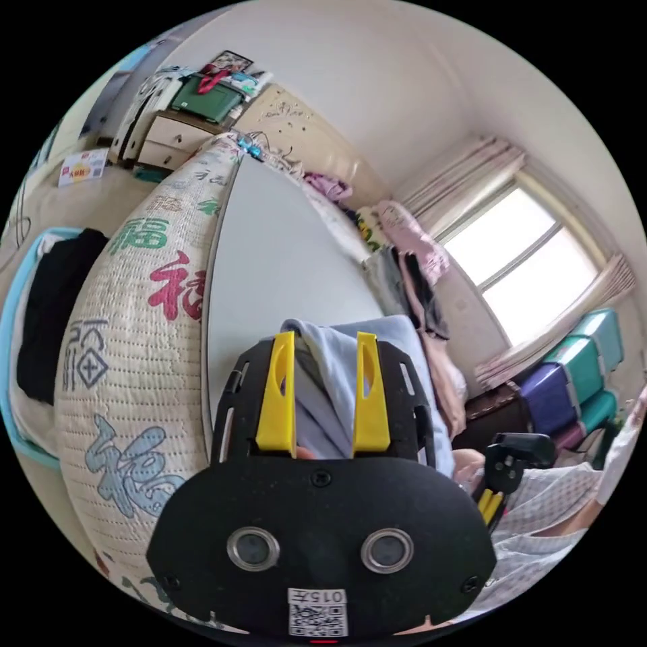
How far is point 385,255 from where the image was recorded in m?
0.849

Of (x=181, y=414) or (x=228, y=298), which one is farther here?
(x=228, y=298)

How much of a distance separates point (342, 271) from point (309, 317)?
335 millimetres

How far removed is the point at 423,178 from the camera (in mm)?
1822

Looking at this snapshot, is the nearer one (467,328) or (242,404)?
(242,404)

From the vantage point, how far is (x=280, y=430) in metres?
0.064

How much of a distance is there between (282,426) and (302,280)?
0.361 metres

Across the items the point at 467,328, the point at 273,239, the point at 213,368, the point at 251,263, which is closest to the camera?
the point at 213,368

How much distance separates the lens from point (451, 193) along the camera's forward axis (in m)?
1.596

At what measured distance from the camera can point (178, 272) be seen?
0.208m

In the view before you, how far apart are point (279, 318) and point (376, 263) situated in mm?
711

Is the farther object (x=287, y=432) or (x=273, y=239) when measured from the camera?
(x=273, y=239)

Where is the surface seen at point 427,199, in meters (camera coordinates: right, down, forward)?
(1.231, -1.569, 1.794)

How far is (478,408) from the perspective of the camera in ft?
3.905

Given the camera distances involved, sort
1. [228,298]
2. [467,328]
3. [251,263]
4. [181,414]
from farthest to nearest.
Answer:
[467,328] > [251,263] > [228,298] > [181,414]

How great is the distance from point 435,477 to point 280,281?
34.7 centimetres

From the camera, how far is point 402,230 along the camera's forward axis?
1460 millimetres

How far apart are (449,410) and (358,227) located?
1.742 meters

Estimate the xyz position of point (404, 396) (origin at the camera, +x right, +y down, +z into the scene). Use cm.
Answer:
(3.5, 3.0, 7.7)

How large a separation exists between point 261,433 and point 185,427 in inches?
5.41

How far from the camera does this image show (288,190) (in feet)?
2.781

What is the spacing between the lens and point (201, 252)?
0.848ft

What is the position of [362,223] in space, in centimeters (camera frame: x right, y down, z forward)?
(35.3, -104.7, 169.9)
